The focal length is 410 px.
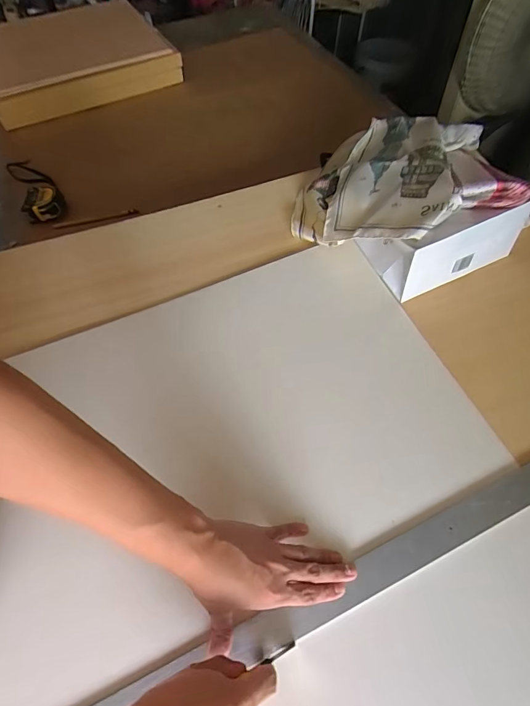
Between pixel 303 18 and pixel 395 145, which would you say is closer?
pixel 395 145

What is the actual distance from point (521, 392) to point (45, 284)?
2.262 feet

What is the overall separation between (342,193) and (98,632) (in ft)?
2.071

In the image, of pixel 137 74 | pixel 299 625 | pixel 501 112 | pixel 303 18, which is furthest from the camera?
pixel 303 18

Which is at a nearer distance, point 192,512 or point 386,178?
point 192,512

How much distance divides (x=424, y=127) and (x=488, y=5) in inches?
30.87

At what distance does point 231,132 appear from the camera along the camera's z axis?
40.96 inches

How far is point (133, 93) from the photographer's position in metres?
0.993

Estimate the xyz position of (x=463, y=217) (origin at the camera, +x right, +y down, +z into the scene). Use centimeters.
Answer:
(27.7, -18.9, 56.5)

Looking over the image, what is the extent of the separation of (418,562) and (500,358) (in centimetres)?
29.8

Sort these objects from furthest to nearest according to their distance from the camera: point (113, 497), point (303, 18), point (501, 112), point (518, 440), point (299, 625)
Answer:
point (303, 18) → point (501, 112) → point (518, 440) → point (299, 625) → point (113, 497)

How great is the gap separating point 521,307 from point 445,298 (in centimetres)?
10.6

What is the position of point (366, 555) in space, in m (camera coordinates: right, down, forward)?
(0.110, 0.219, 0.438)

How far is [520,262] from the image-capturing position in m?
0.630

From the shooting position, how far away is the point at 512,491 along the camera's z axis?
0.469 meters

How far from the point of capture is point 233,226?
65.8 centimetres

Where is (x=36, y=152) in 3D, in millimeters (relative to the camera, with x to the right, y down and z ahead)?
(-518, -455, 921)

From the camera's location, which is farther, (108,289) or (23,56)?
(23,56)

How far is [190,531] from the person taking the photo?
1.145 feet

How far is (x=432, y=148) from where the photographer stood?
571 mm

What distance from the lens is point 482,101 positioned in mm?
1257

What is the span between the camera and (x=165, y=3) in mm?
1941

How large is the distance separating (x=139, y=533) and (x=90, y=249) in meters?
0.464
